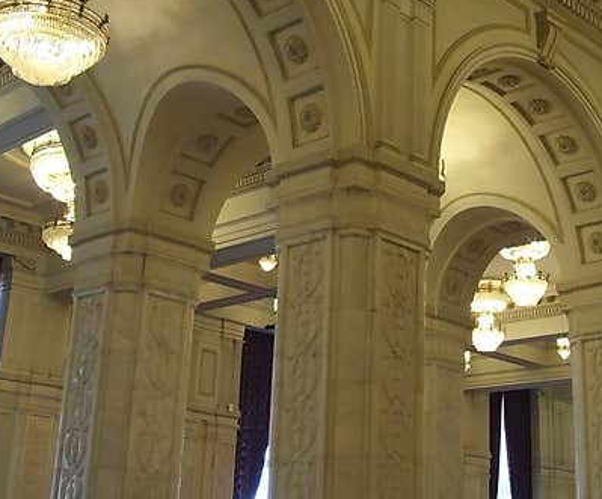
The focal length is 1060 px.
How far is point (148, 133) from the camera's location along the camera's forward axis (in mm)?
8165

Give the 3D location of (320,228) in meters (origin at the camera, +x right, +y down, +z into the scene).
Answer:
(0.12, -0.13, 6.35)

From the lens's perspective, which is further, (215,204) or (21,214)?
(21,214)

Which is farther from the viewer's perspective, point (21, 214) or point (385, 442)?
point (21, 214)

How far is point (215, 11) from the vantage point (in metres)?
7.28

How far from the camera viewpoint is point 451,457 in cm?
1063

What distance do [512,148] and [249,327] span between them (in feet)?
33.4

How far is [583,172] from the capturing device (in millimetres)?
8815

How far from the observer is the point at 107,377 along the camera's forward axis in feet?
26.1

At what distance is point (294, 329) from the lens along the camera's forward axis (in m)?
6.34

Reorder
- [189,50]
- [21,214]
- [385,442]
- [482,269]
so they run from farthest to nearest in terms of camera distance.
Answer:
1. [21,214]
2. [482,269]
3. [189,50]
4. [385,442]

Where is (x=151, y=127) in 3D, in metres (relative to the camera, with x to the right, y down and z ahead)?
(-1.14, -0.94, 8.17)

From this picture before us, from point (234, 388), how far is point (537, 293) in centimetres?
619

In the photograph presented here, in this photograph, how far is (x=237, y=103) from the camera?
8128mm

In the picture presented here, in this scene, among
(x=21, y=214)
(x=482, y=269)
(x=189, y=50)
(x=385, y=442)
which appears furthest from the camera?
(x=21, y=214)

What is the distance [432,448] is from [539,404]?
14.1 m

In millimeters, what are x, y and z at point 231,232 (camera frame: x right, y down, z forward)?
(-843, -204, 13007)

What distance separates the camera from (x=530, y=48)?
7.98m

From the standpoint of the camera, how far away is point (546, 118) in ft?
28.4

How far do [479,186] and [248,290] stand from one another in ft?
20.6

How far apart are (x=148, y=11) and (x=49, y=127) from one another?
2715 millimetres

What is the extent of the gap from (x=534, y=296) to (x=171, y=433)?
628cm

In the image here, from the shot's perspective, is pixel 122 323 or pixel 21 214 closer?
pixel 122 323
